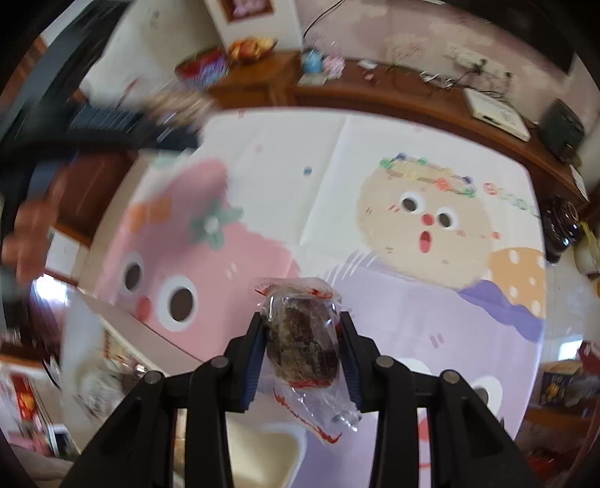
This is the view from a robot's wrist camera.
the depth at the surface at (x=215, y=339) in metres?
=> 0.224 m
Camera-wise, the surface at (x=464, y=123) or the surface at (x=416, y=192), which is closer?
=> The surface at (x=416, y=192)
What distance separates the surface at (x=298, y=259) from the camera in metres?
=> 0.237 m
